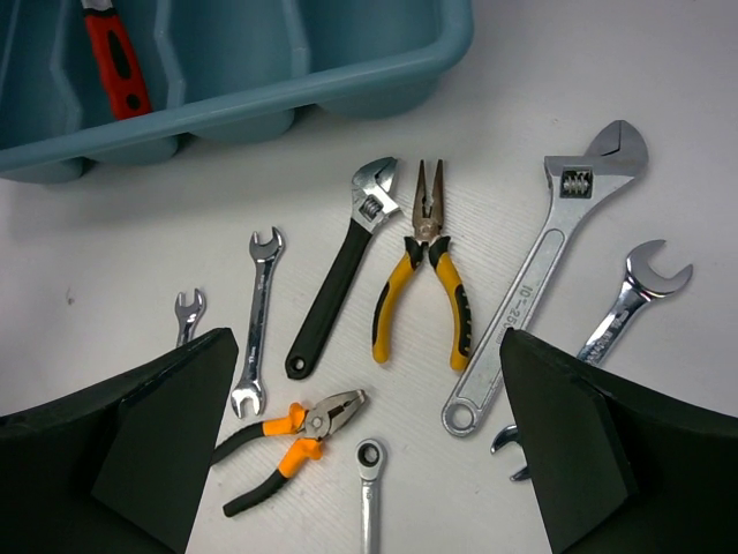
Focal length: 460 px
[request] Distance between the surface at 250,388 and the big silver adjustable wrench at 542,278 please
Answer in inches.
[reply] 9.3 inches
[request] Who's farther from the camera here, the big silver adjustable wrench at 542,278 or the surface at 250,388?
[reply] The surface at 250,388
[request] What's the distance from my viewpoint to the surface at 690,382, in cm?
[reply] 27.3 centimetres
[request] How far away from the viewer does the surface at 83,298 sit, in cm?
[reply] 44.2 centimetres
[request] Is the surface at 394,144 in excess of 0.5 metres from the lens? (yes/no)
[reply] No
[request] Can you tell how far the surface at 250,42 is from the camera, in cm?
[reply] 43.1 centimetres
